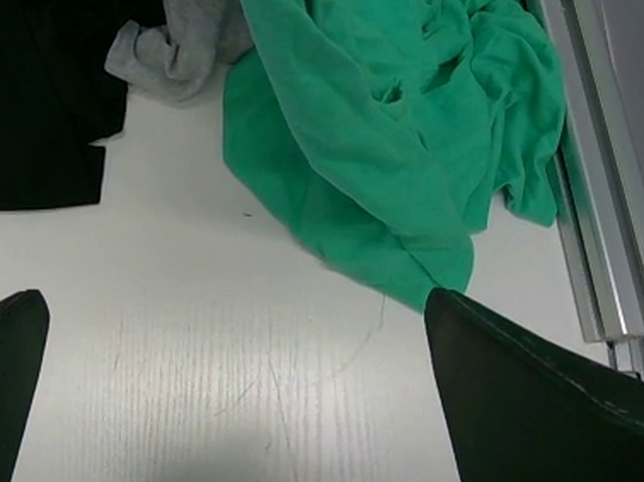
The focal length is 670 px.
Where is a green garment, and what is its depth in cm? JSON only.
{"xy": [394, 97], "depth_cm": 34.4}
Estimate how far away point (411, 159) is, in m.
0.34
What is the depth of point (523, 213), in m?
0.43
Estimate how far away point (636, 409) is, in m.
0.08
